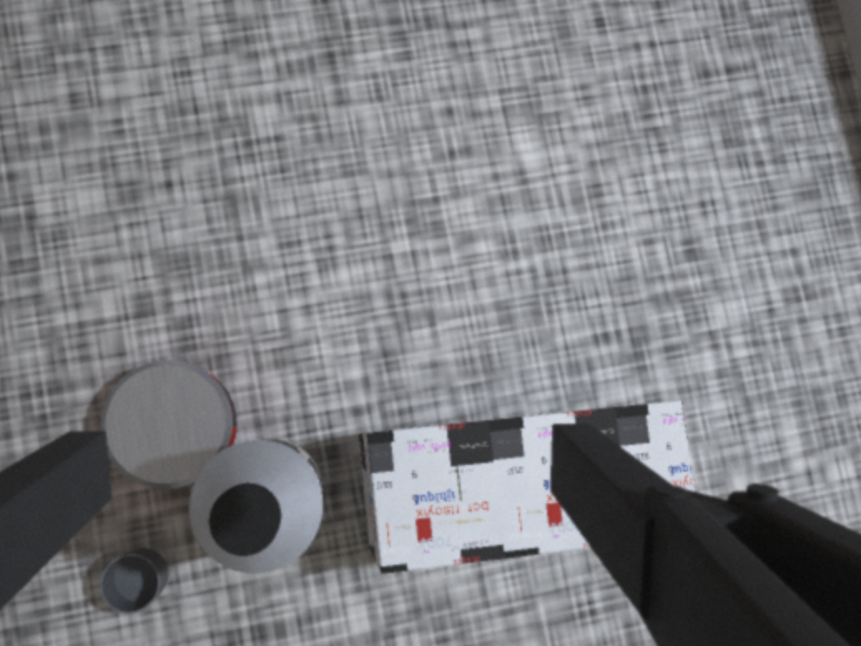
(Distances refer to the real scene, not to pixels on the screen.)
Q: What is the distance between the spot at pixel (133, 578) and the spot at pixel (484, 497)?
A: 0.25 m
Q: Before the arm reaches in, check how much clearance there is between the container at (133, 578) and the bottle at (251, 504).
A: 0.05 m
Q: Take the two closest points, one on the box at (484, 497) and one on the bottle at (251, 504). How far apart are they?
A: 0.03 m
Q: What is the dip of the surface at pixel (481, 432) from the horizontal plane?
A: 0 deg
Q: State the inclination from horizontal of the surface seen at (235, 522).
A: 0 deg
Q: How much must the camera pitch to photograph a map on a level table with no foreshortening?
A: 13 deg
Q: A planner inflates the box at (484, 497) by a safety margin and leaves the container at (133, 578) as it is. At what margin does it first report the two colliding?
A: 0.14 m
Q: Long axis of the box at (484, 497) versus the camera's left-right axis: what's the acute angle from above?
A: 6 deg
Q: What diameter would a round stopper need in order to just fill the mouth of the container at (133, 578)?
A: 0.03 m
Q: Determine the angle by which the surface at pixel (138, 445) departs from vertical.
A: 90 deg
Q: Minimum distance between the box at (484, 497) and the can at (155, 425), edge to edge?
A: 0.09 m
